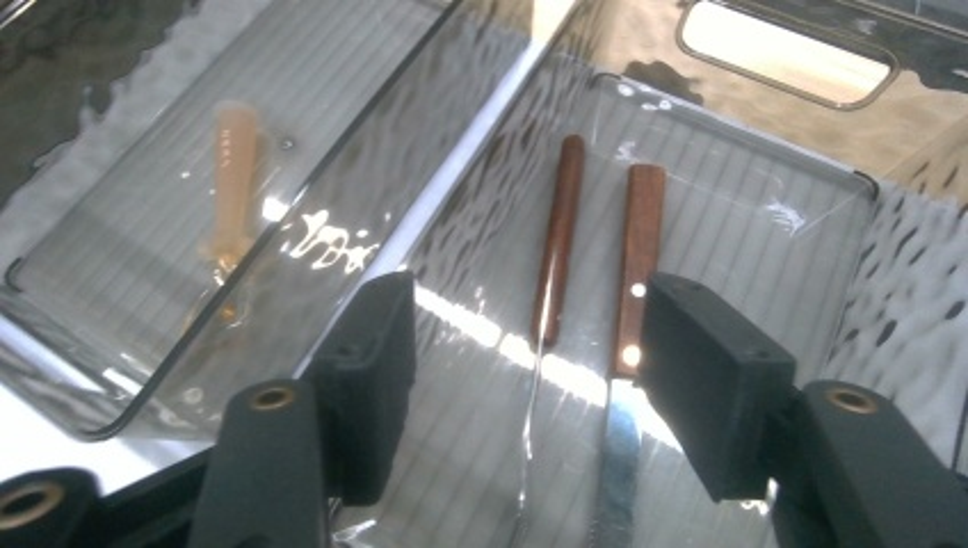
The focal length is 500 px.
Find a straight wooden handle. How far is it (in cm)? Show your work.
Pixel: (647, 176)
Opposite edges: (629, 378), (648, 164)
Apparent span = sqrt((648 - 629)^2 + (378 - 164)^2) = 215 px
Real span ≈ 9.8 cm
Depth = focal length * real span / apparent span = 500 * 9.8 / 215 = 22.8 cm
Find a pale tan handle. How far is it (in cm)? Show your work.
Pixel: (236, 119)
Opposite edges: (215, 185), (251, 187)
Apparent span = sqrt((251 - 215)^2 + (187 - 185)^2) = 36 px
Real span ≈ 1.7 cm
Depth = focal length * real span / apparent span = 500 * 1.7 / 36 = 23.6 cm
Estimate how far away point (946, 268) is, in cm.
16.3
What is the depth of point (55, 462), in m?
0.204
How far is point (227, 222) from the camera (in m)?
0.231
